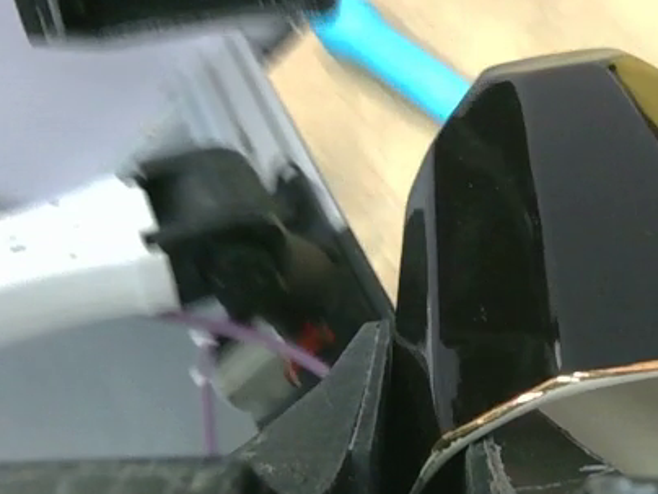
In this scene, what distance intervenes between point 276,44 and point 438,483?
0.603 m

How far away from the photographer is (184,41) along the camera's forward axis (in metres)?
0.668

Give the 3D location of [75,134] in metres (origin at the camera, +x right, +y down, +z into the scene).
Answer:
(-0.233, -0.105, 0.699)

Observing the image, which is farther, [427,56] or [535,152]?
[427,56]

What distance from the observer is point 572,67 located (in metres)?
0.153

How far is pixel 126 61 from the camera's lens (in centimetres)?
66.1

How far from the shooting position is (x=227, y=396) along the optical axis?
52.2 cm

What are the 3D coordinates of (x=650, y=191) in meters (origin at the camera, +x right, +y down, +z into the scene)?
(0.053, -0.009, 0.110)

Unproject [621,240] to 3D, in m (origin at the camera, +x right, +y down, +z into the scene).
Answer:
(0.044, -0.001, 0.103)

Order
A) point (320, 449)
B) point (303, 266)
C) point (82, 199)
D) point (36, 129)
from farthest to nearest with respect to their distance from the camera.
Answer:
point (36, 129), point (303, 266), point (82, 199), point (320, 449)

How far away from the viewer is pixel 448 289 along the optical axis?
120 millimetres

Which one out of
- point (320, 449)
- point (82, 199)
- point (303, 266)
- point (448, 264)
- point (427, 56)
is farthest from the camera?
point (427, 56)

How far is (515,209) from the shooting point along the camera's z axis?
0.122 meters

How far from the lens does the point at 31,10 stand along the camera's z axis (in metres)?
0.194

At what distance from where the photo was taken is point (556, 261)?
0.104m

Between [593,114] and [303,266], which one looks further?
[303,266]

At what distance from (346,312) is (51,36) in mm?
305

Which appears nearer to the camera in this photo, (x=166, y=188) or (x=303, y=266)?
(x=166, y=188)

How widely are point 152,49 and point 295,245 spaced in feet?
1.029

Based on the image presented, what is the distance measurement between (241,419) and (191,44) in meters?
0.353

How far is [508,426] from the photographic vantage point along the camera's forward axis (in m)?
0.086

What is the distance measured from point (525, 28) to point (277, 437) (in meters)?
0.440

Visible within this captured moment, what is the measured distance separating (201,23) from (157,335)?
42.3cm
